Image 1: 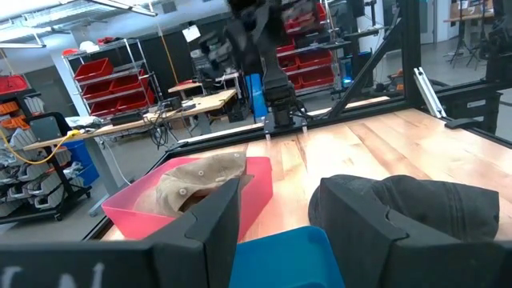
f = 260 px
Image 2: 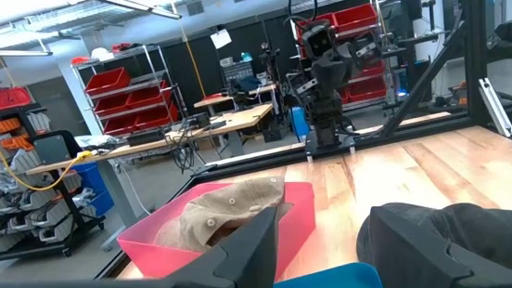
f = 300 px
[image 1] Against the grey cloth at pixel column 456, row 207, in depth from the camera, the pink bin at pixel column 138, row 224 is farther.
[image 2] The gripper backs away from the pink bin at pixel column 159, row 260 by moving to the right.
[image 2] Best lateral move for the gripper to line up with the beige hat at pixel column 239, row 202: left.
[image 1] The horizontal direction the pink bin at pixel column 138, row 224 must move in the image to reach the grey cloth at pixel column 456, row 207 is right.
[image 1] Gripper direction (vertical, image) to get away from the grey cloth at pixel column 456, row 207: up.
